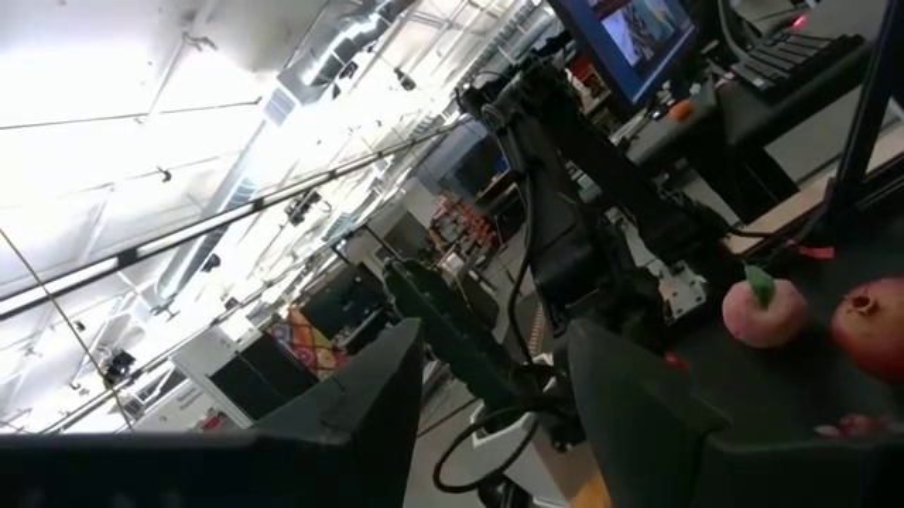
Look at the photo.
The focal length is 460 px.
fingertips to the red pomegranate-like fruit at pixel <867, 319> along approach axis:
8 in
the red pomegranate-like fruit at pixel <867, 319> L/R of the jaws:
right
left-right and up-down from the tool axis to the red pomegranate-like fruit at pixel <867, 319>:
12 in right and 4 in down
